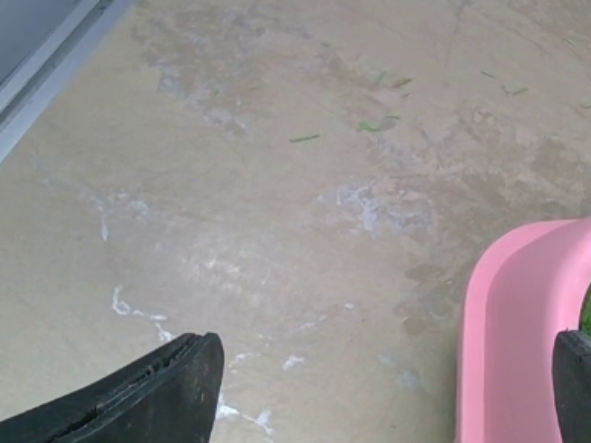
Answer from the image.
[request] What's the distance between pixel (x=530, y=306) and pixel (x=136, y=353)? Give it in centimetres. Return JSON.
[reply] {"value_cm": 22.8}
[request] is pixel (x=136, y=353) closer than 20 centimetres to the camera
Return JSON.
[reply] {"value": false}
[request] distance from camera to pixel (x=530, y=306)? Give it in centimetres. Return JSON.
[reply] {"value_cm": 30.0}
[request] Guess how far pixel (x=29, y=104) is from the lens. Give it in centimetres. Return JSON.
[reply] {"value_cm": 46.6}
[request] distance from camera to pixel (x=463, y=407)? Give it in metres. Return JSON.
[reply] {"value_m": 0.318}
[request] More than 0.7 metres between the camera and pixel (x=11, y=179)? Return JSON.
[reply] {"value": false}
